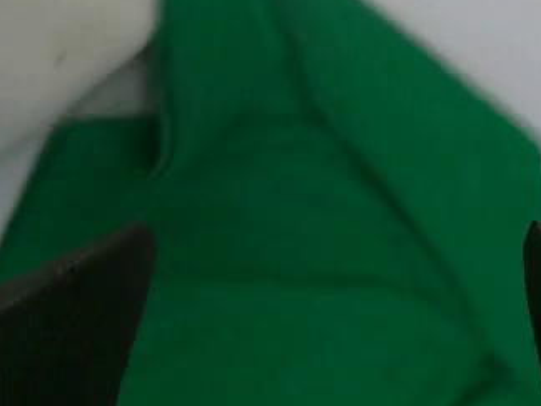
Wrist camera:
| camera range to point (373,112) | 12.3 inches. |
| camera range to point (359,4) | 11.9 inches. |
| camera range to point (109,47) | 9.3 inches. |
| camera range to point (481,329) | 14.9 inches. |
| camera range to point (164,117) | 10.3 inches. |
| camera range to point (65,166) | 10.1 inches. |
